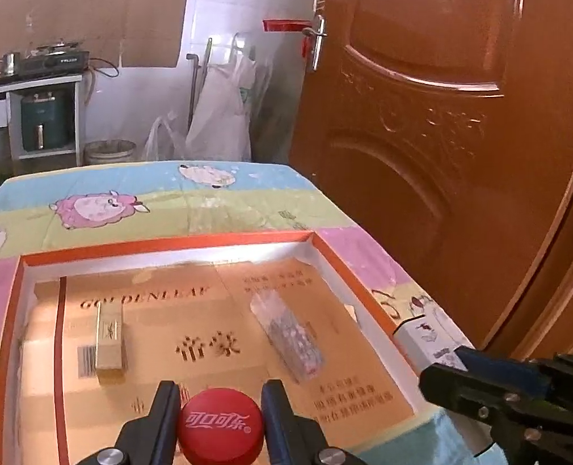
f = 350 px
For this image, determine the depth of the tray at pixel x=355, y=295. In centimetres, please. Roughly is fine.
32
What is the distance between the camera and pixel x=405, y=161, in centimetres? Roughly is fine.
74
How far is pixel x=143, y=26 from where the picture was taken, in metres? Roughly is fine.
1.63
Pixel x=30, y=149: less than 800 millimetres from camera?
No
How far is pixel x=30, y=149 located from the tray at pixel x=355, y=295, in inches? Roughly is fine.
66
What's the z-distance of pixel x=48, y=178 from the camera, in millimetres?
473
